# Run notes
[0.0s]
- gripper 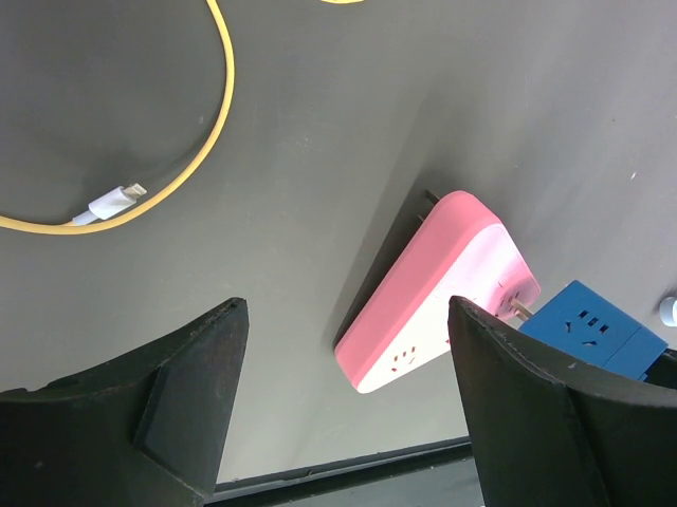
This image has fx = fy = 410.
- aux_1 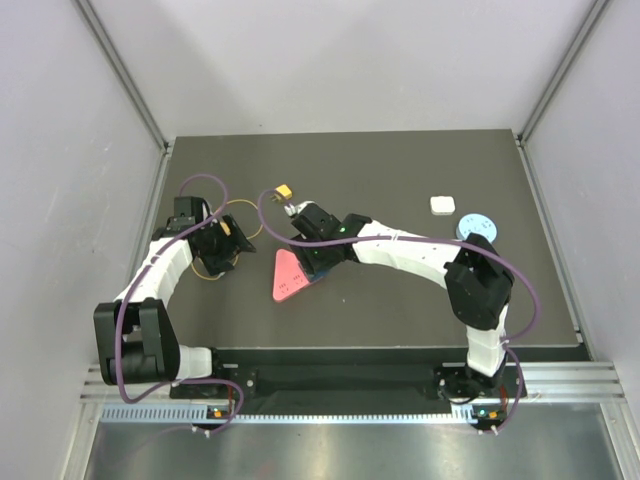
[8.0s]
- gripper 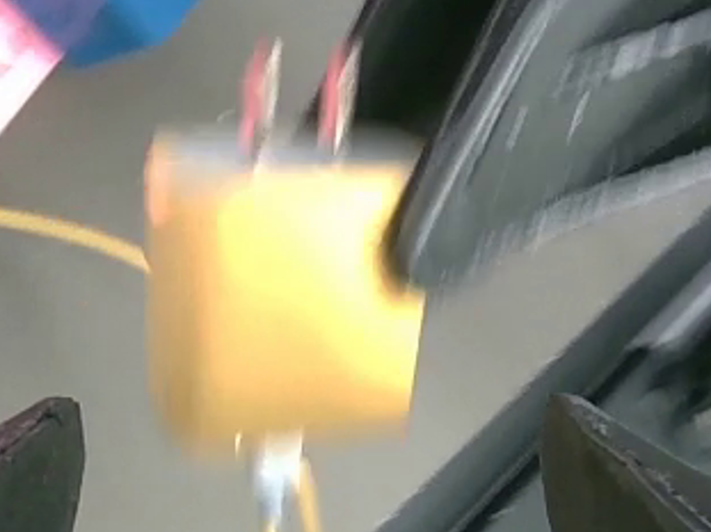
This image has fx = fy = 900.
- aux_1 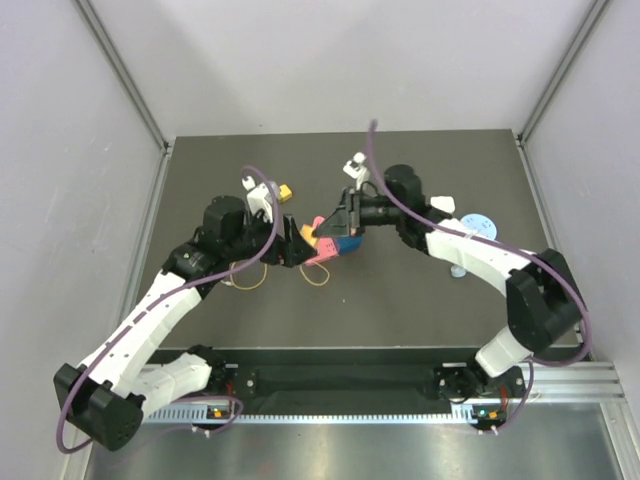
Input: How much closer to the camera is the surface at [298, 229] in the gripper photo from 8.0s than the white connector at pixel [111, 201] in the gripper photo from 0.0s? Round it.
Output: 3 centimetres.
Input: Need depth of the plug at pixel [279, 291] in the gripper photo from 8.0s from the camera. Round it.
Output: About 12 centimetres.
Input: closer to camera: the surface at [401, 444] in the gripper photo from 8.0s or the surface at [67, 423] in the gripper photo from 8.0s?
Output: The surface at [67, 423] in the gripper photo from 8.0s.
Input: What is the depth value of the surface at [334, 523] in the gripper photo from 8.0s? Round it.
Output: About 39 centimetres.
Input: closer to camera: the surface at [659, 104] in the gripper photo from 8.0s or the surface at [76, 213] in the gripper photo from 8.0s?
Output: The surface at [659, 104] in the gripper photo from 8.0s.
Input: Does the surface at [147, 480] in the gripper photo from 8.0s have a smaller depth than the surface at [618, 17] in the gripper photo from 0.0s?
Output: No.
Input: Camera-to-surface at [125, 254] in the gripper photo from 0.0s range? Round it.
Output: About 18 centimetres.
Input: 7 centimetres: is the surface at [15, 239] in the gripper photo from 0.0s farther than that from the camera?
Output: Yes.
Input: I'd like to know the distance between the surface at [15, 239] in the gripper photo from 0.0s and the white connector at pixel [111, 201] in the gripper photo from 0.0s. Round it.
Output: About 4 centimetres.
